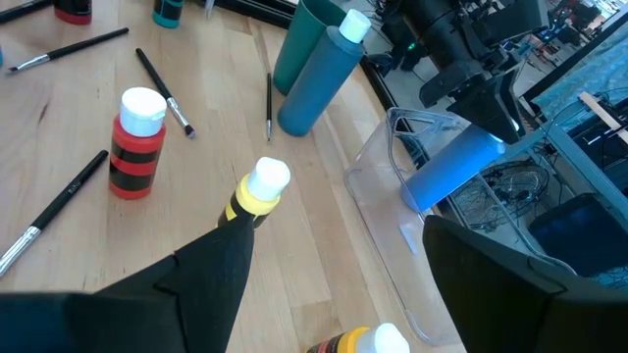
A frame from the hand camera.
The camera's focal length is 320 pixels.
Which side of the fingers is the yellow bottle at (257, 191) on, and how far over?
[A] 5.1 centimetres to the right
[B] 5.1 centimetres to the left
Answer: [B] 5.1 centimetres to the left
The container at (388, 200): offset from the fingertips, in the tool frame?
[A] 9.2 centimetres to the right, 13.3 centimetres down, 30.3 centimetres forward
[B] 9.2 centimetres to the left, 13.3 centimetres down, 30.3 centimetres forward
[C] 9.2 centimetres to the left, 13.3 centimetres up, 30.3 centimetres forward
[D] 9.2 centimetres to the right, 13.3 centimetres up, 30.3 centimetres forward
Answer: [A] 9.2 centimetres to the right, 13.3 centimetres down, 30.3 centimetres forward
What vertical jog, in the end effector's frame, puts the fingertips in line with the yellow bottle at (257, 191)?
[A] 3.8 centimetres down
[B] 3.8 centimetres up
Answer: [A] 3.8 centimetres down
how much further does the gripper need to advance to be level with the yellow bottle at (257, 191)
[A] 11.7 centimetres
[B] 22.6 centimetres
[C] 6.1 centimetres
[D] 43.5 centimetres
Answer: [A] 11.7 centimetres
